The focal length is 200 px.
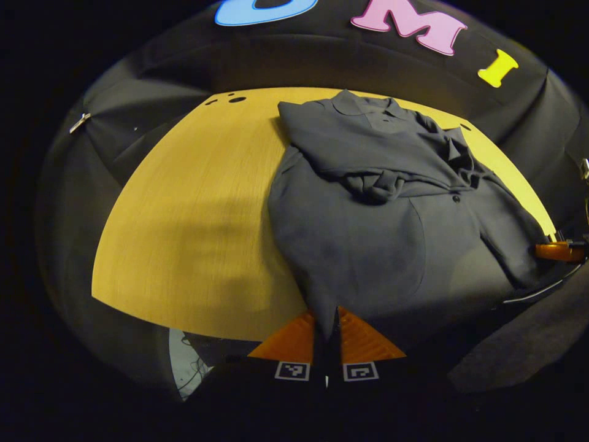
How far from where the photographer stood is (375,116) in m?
0.43

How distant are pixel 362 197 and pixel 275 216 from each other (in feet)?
0.40

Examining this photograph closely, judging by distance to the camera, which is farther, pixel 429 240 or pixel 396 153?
pixel 396 153

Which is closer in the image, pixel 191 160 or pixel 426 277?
pixel 426 277

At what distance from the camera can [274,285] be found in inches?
7.81

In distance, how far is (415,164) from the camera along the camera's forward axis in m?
0.26

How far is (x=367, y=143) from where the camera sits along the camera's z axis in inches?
11.67

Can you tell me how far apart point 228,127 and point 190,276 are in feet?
1.24

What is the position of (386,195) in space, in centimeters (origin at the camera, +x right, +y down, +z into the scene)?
(12.0, -3.9, 23.7)

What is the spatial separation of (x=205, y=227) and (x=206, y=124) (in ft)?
1.20

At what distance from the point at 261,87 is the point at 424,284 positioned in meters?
0.75

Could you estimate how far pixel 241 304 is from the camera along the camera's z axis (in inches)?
7.38

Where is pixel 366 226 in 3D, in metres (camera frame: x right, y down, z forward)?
(0.088, 0.008, 0.228)

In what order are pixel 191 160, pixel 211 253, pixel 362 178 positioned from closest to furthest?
pixel 211 253
pixel 362 178
pixel 191 160

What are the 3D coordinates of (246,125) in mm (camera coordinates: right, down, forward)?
(-121, -249, 400)

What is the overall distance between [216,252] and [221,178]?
5.50 inches

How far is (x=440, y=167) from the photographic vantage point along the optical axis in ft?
0.83

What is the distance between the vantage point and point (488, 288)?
0.494ft

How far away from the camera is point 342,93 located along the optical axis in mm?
453

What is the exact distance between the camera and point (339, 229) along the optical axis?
227 mm

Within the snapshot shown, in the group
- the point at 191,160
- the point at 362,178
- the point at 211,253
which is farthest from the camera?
the point at 191,160

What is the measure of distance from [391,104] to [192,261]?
0.66m

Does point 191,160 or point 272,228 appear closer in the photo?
point 272,228
